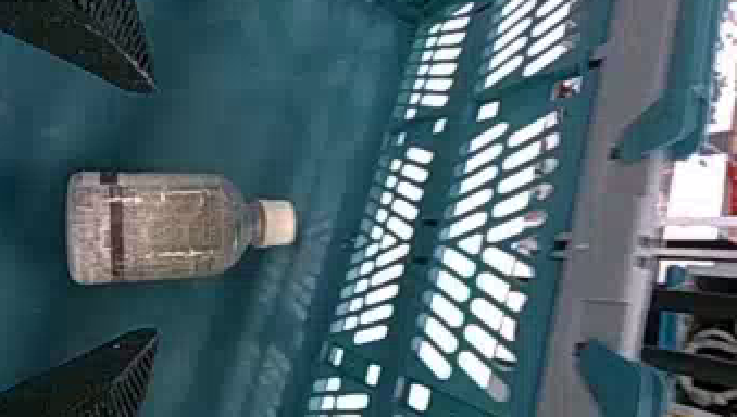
camera to the spot at (309, 146) distance pls
That's 37.1 centimetres.
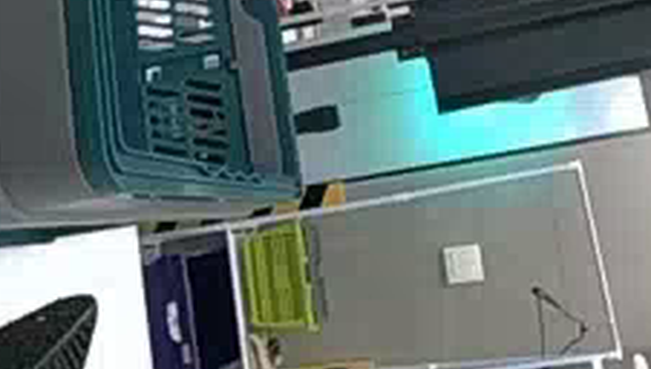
camera to the spot at (375, 229) distance pls
That's 225.0 centimetres.
